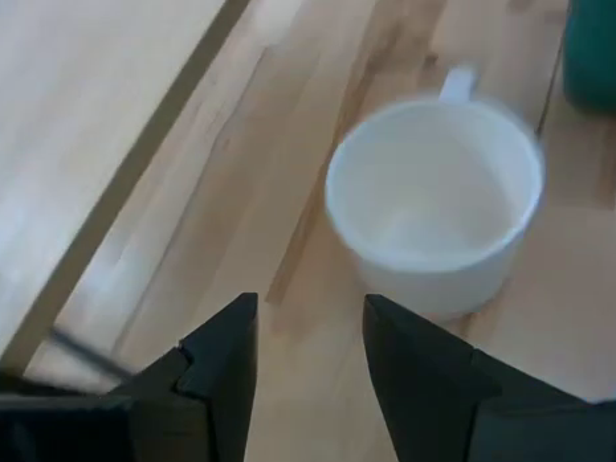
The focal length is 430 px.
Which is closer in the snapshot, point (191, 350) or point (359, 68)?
point (191, 350)

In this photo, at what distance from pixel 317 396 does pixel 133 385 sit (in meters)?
0.222

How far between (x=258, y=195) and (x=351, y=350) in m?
0.143

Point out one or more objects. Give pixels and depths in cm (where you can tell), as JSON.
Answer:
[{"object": "white mug", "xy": [436, 205], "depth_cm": 26.2}, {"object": "shelf board", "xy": [19, 167]}]

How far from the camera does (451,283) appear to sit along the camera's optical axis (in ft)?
0.659

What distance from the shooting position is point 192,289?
320 millimetres

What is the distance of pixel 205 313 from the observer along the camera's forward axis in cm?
30.8

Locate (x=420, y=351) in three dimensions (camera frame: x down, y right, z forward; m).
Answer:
(0.021, 0.019, 0.075)

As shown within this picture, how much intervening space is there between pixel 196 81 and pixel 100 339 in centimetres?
21.9

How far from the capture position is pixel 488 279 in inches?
8.47

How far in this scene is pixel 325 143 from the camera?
352 millimetres

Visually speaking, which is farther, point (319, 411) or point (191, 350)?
point (319, 411)

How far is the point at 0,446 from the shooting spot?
34 mm

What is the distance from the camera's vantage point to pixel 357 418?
0.254m

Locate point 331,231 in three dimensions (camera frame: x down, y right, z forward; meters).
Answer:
(0.000, 0.016, 0.315)

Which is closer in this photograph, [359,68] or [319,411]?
[319,411]

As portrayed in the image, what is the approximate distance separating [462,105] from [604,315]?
0.480 ft

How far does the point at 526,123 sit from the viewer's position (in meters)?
0.317
